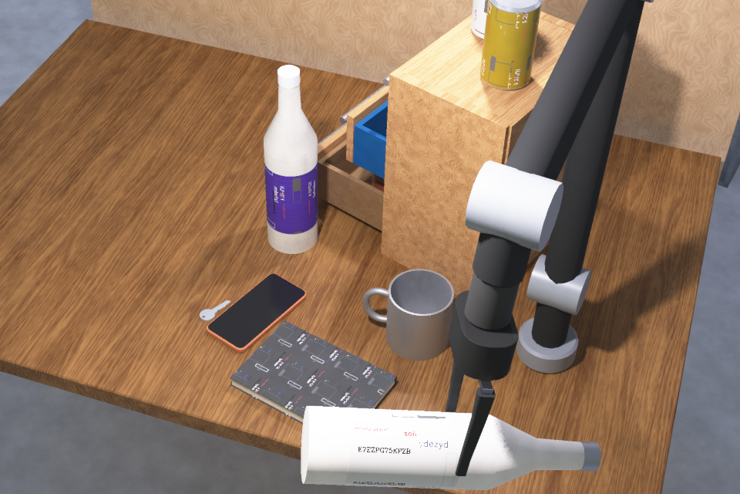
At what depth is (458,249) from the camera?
1.60m

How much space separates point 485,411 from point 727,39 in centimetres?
101.6

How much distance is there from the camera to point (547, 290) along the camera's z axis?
1467mm

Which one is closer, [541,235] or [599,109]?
[541,235]

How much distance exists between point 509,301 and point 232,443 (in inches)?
55.12

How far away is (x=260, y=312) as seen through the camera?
5.289 ft

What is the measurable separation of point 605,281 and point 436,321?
1.029 ft

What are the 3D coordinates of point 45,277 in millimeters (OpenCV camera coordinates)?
(-471, 44, 1662)

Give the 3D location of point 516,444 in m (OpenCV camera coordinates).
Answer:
(0.146, 0.197, 1.141)

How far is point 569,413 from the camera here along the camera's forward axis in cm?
150.5

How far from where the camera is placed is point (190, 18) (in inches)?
84.32

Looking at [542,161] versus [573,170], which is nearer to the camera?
[542,161]

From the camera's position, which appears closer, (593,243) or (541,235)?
(541,235)

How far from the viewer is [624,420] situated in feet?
4.92

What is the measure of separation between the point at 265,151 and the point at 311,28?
529mm

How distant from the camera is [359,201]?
172.6cm

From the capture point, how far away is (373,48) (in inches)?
80.73
